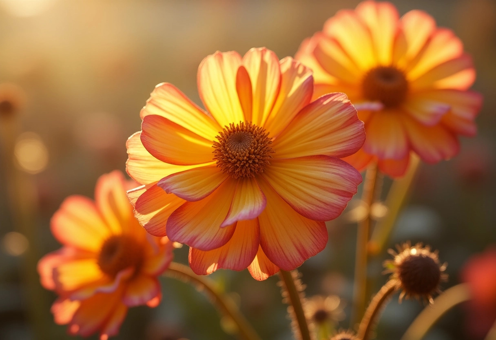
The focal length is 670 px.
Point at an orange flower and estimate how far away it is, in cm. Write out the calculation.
Position in the image: (244, 163)
Edge pixels: (135, 207), (361, 121)
Span in pixels = sqrt((361 - 135)^2 + (207 - 121)^2) = 242 px
Actual span ≈ 6.6 cm
Distance = focal length * actual span / span in pixels = 670 * 6.6 / 242 = 18.3 cm
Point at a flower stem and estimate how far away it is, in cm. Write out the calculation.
Position in the image: (363, 246)
Edge pixels: (354, 323), (372, 165)
Span in pixels = sqrt((372 - 354)^2 + (323 - 165)^2) = 159 px
Actual span ≈ 5.2 cm
Distance = focal length * actual span / span in pixels = 670 * 5.2 / 159 = 21.9 cm
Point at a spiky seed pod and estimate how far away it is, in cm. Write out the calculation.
Position in the image: (416, 271)
Edge pixels: (390, 249), (439, 292)
Span in pixels = sqrt((439 - 390)^2 + (292 - 249)^2) = 65 px
Actual span ≈ 1.8 cm
Distance = focal length * actual span / span in pixels = 670 * 1.8 / 65 = 18.6 cm
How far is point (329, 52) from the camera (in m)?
0.23
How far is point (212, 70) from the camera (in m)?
0.19
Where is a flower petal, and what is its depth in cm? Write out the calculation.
Position in the image: (314, 185)
Edge pixels: (263, 176), (356, 192)
Span in pixels = sqrt((356 - 263)^2 + (192 - 176)^2) = 94 px
Actual span ≈ 2.4 cm
Distance = focal length * actual span / span in pixels = 670 * 2.4 / 94 = 17.1 cm
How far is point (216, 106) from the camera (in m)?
0.19
